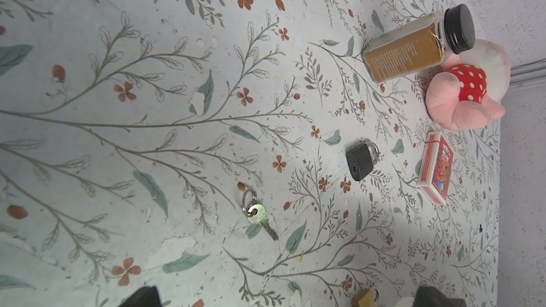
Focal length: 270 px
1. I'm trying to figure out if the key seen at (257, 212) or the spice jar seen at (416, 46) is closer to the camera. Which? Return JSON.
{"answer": "key"}
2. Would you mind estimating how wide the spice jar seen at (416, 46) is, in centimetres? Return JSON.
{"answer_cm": 5.2}
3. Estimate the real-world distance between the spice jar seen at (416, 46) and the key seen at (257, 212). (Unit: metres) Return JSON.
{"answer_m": 0.227}
